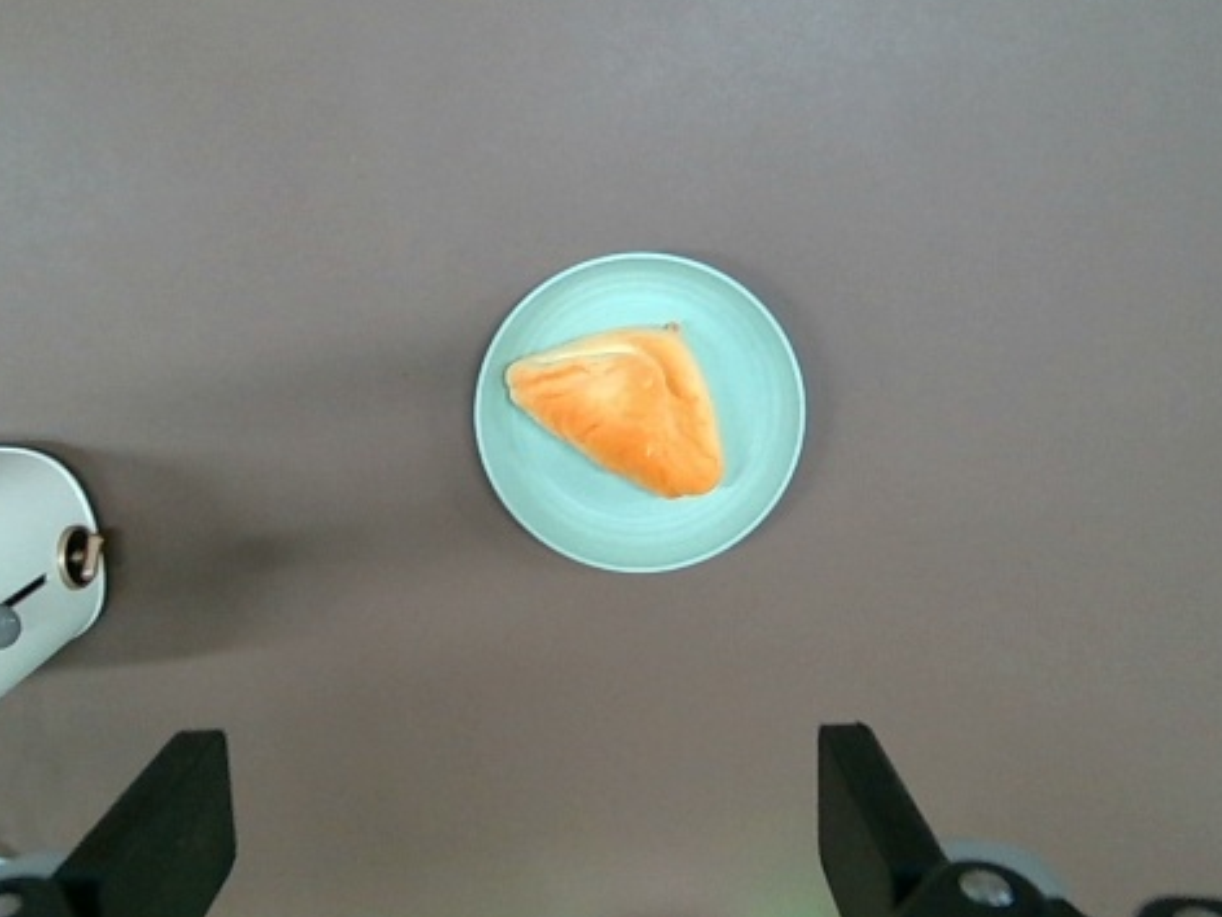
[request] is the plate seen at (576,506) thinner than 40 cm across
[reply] yes
